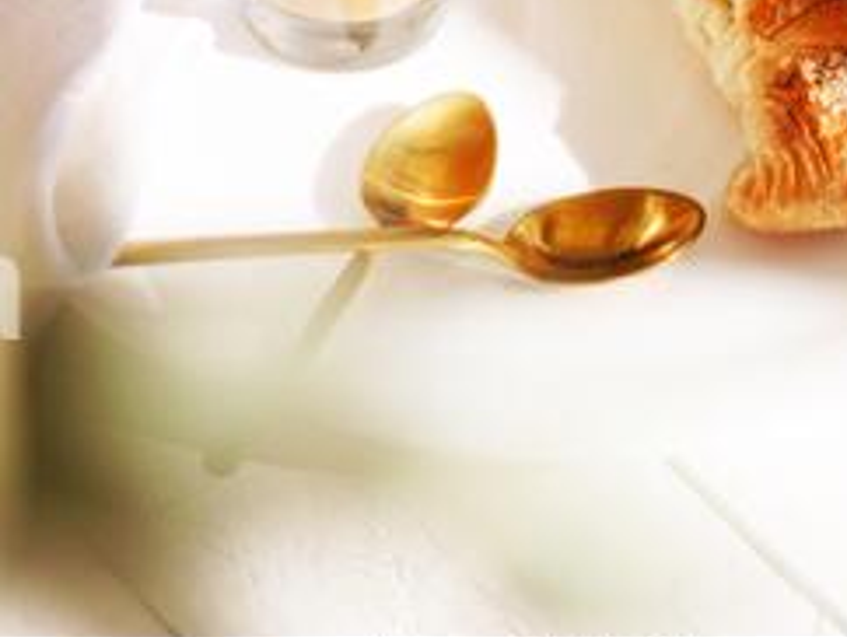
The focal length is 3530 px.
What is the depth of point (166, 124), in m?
0.80
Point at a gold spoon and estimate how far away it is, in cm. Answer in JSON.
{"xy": [530, 243], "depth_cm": 77.0}
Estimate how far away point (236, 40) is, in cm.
82.7
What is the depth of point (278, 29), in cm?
82.5
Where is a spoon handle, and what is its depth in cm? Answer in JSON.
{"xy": [302, 246], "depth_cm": 76.8}
